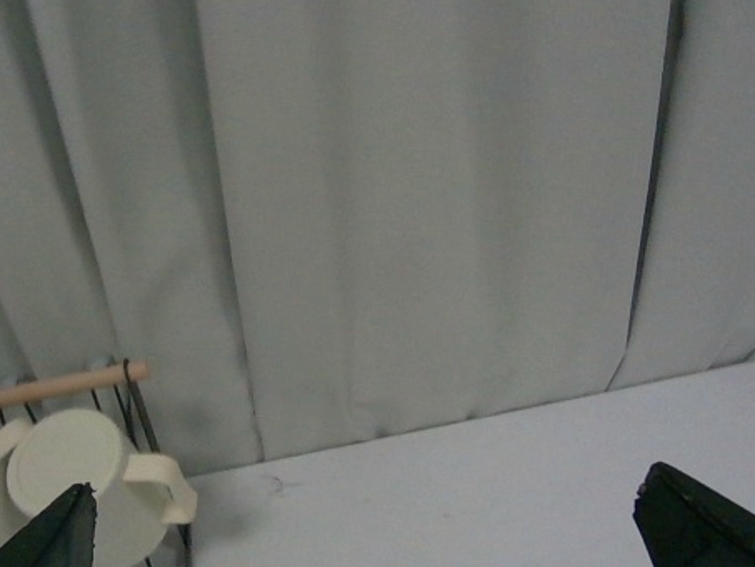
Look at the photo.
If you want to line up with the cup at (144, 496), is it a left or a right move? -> left
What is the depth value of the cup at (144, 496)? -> approximately 43.5cm
